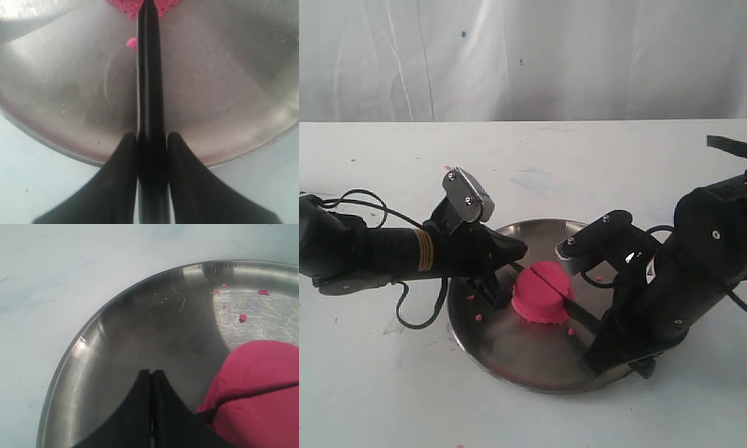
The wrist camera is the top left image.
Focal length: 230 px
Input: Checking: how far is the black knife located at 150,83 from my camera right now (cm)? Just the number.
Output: 13
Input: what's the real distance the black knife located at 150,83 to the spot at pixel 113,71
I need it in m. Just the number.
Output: 0.03
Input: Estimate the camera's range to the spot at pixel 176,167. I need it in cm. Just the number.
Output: 9
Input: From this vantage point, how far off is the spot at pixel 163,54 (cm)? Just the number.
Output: 15
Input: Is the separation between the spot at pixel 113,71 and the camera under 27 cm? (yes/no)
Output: Yes
